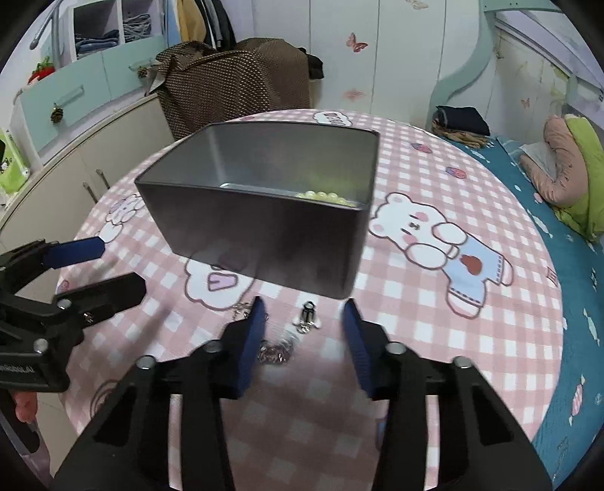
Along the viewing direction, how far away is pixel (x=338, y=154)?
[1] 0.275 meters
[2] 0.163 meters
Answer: [2] 0.163 meters
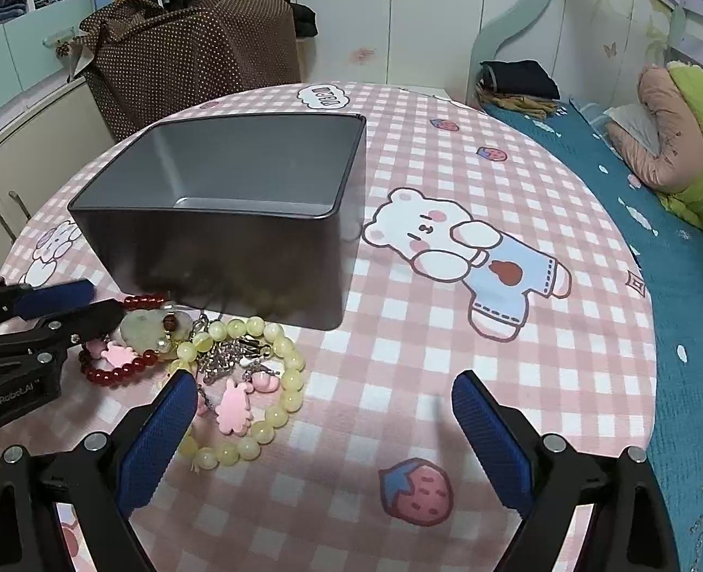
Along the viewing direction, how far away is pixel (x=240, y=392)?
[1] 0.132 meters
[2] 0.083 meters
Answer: [1] 0.132 meters
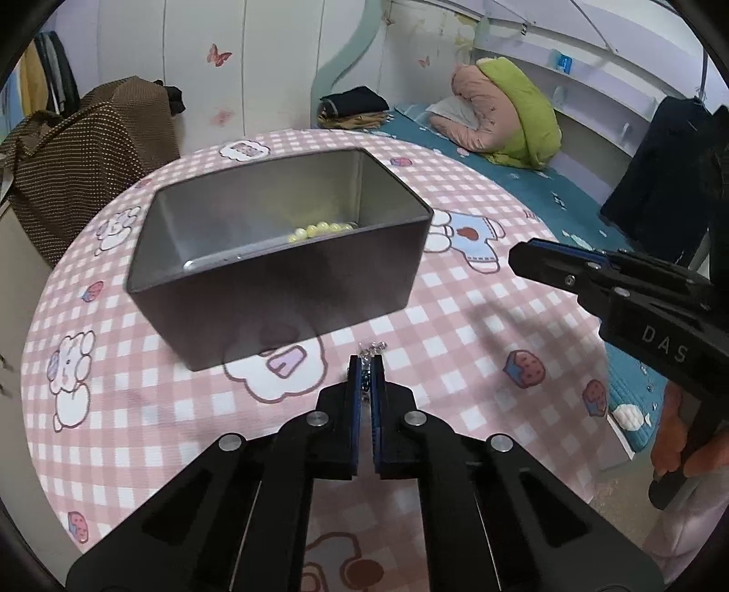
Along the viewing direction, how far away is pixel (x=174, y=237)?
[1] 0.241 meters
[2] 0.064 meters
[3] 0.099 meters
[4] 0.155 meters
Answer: [4] 0.155 meters
